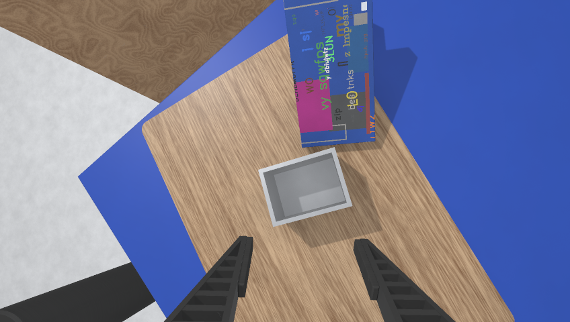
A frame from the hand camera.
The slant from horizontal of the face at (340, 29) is 29°.
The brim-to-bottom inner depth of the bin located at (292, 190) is 45 millimetres.
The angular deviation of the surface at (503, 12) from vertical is 90°.
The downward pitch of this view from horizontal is 78°.
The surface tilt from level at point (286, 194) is 0°.
